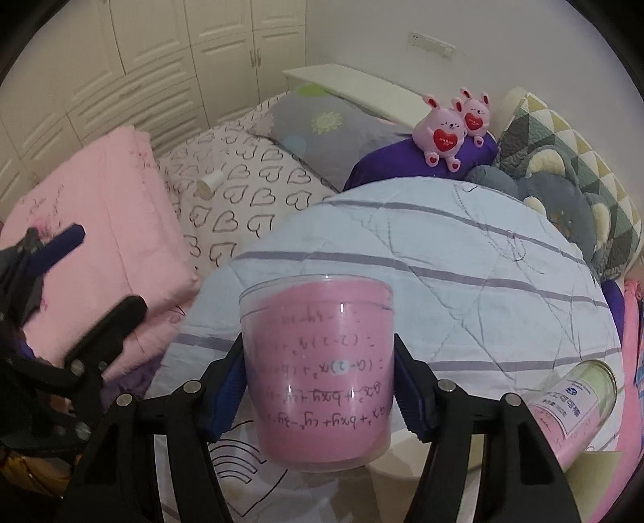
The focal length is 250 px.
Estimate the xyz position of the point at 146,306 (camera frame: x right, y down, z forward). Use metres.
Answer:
(-0.087, 0.016, 0.104)

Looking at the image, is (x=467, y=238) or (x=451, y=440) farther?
(x=467, y=238)

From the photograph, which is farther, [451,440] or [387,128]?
[387,128]

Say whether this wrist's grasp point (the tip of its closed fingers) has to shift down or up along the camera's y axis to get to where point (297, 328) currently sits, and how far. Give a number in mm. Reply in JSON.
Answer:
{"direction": "up", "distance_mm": 19}

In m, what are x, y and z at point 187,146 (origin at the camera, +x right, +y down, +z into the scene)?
(-0.613, -0.612, 0.944)

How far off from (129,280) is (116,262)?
0.057m

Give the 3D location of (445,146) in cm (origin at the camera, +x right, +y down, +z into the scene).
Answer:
(27.4, -27.6, 42.8)

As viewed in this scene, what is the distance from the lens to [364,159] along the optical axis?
475mm

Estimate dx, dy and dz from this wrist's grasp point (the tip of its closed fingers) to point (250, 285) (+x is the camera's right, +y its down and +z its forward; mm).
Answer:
(-45, -30, 33)

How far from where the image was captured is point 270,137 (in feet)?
3.033

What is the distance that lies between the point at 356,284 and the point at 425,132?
0.514m

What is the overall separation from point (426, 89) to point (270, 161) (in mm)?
848

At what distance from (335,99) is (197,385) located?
1090 mm

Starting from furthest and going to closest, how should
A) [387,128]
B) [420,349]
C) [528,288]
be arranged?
[387,128]
[528,288]
[420,349]

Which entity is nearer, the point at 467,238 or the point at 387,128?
the point at 467,238

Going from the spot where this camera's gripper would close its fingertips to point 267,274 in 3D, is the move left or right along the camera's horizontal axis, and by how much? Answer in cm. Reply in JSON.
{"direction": "left", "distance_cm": 3.5}

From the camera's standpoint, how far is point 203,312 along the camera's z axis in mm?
153

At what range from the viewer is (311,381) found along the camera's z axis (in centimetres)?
7.5

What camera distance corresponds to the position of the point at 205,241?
26.89 inches

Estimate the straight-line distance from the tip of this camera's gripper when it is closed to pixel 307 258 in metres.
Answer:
0.065

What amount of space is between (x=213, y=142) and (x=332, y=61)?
3.227 ft

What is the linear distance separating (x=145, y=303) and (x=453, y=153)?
0.592 m

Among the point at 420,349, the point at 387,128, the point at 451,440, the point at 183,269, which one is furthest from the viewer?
the point at 387,128

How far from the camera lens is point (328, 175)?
2.605 feet

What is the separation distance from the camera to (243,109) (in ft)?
4.483

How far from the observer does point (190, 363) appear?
135 millimetres

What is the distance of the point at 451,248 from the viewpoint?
182mm
